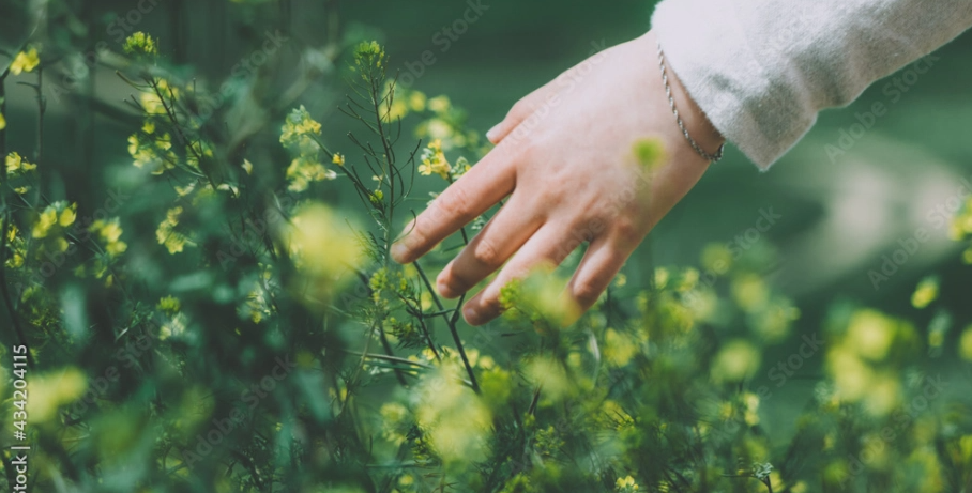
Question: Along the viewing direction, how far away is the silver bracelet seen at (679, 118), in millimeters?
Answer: Approx. 406 mm

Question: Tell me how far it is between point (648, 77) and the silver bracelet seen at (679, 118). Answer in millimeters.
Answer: Approx. 22 mm

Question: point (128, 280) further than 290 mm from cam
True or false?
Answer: True

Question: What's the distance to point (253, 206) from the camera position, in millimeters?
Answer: Approx. 391 mm

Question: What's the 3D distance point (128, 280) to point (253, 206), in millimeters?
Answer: Approx. 64 mm

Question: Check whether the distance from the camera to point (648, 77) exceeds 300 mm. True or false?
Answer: True

